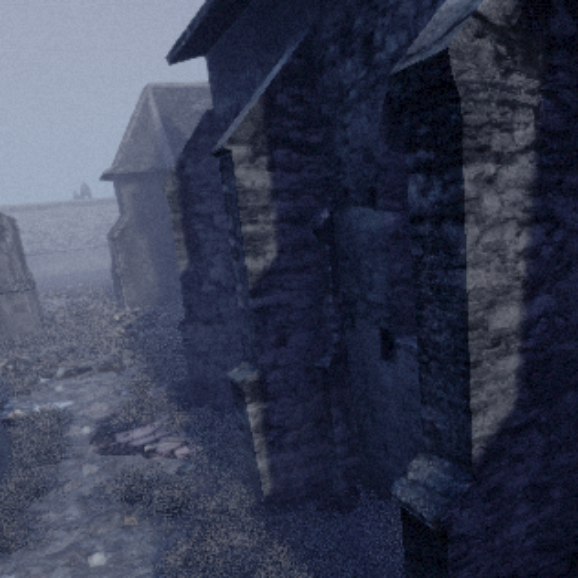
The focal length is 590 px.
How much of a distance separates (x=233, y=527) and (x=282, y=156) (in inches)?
187

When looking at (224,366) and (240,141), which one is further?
(224,366)

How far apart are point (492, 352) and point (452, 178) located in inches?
43.6

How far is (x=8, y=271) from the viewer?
26.9m

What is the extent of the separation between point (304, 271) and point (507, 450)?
4.42 meters

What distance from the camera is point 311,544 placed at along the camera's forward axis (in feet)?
22.7

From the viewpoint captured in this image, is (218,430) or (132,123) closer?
(218,430)

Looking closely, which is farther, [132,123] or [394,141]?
[132,123]

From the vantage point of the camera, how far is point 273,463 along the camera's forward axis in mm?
7729

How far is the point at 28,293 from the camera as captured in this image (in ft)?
88.9

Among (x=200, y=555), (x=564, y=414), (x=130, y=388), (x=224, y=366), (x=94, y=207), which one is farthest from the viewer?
(x=94, y=207)

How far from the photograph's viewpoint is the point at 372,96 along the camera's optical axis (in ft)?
20.9

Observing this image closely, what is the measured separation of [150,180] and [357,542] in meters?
28.7

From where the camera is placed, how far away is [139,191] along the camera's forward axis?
3330 centimetres

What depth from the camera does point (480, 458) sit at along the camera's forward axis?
3.60 meters

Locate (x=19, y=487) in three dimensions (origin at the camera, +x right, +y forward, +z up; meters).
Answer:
(-4.62, 10.66, -3.53)

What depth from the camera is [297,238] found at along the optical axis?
7673mm

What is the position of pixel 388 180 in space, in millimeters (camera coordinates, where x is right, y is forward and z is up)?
(1122, 6480, 1153)

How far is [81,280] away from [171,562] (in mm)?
59827

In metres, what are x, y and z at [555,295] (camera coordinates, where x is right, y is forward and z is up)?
(1.79, 3.74, -0.04)

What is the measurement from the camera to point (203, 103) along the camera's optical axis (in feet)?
115

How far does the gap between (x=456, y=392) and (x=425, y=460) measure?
67cm

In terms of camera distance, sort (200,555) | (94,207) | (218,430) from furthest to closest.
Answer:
(94,207) > (218,430) > (200,555)
